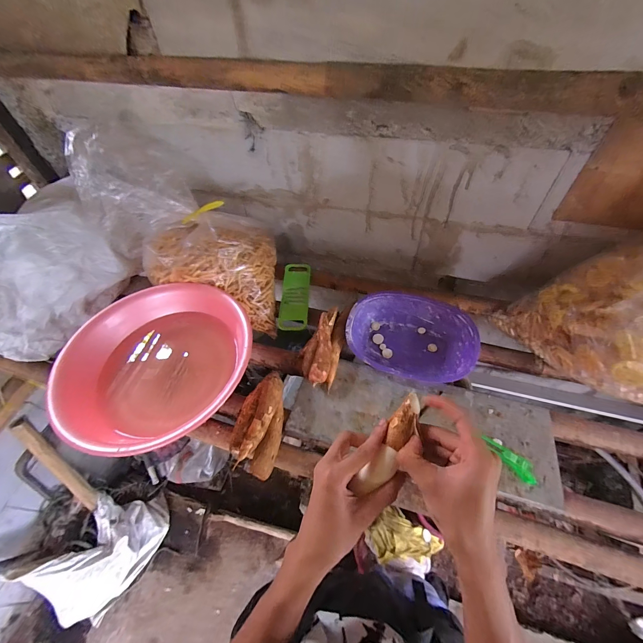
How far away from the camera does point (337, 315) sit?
807 mm

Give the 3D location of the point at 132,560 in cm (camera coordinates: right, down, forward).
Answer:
(-72.1, 91.1, 117.2)

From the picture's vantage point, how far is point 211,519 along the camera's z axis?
4.258ft

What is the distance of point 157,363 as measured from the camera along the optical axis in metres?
0.789

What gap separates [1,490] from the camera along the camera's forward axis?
3.392 feet

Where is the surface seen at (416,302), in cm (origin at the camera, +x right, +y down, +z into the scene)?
(24.7, -5.0, 80.1)

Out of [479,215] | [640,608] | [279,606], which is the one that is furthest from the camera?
[640,608]

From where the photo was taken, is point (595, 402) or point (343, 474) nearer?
point (343, 474)

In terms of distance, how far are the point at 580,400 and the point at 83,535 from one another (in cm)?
194.4

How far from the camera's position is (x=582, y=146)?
2.041 ft

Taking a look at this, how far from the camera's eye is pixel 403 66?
56.6 centimetres

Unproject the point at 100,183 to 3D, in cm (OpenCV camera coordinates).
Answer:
(-52.6, -32.9, 73.2)

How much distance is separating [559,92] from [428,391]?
605 millimetres

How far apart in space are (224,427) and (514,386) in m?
1.186

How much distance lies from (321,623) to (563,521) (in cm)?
46.8

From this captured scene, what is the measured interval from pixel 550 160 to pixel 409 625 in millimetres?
884

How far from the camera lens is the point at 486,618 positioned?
0.266m

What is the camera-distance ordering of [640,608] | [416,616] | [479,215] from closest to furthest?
[416,616]
[479,215]
[640,608]

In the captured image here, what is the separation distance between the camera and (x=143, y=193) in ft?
2.615

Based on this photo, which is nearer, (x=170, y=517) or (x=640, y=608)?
(x=640, y=608)

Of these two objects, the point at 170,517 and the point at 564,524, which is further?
the point at 170,517

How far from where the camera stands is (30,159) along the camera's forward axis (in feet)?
3.317

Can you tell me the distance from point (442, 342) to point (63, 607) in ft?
5.171
